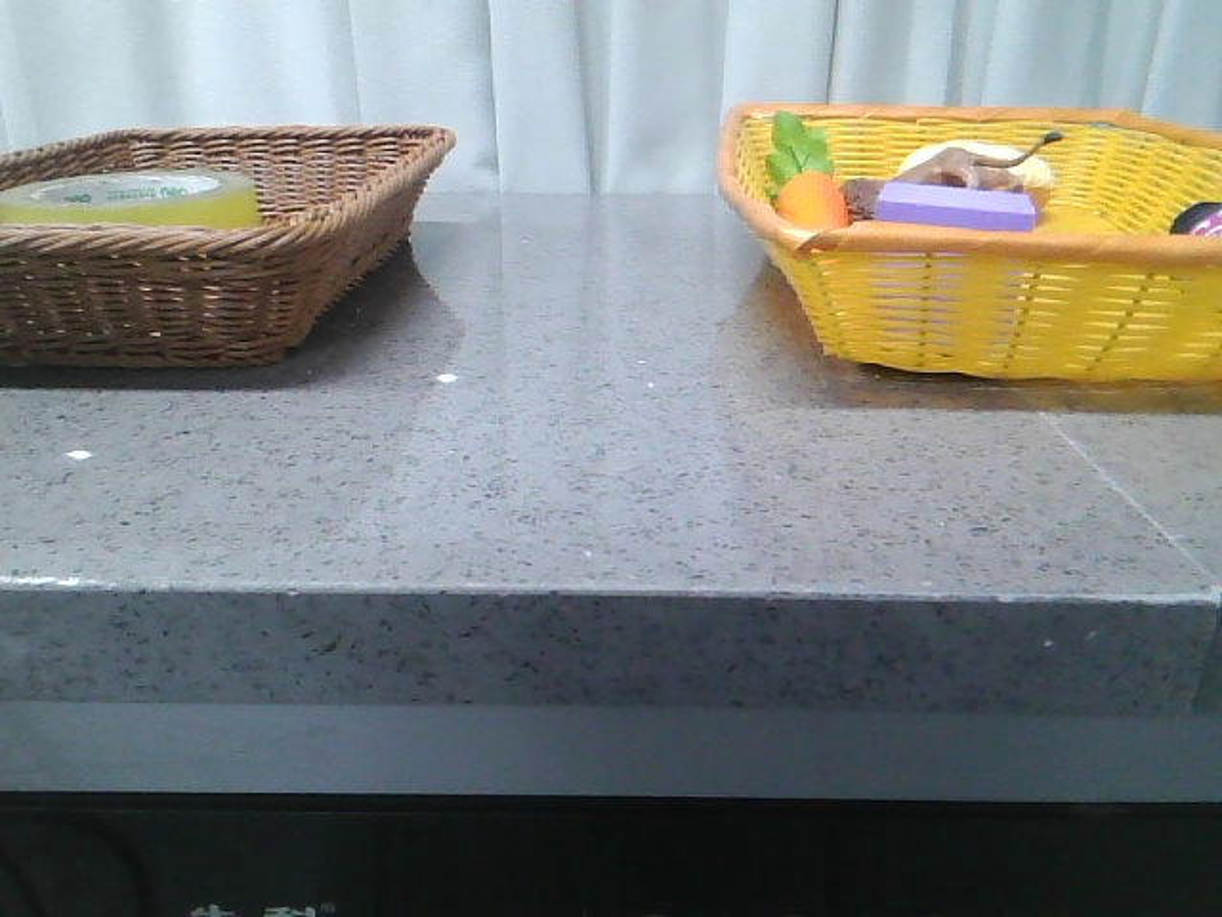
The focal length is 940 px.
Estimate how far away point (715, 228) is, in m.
0.86
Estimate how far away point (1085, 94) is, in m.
0.82
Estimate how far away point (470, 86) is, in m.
0.81
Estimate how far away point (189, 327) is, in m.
0.39
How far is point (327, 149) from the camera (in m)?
0.66
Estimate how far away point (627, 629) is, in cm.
25.6
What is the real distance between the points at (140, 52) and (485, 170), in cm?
30.8
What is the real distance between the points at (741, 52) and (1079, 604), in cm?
66.0
